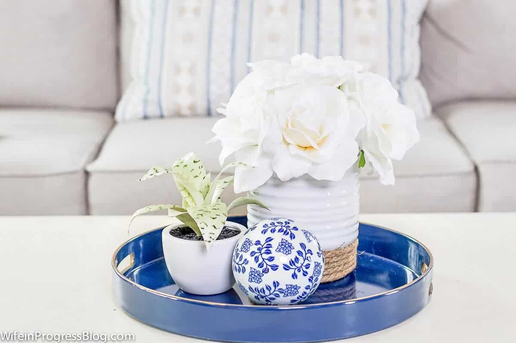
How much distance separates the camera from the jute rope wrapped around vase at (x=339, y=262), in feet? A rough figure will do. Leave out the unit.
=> 4
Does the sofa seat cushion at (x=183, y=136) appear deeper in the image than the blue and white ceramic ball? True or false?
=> true
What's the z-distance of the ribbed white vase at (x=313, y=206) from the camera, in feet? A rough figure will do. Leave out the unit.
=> 3
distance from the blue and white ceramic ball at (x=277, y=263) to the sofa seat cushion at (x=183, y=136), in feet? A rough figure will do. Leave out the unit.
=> 3
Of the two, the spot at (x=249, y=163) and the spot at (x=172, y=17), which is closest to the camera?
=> spot at (x=249, y=163)
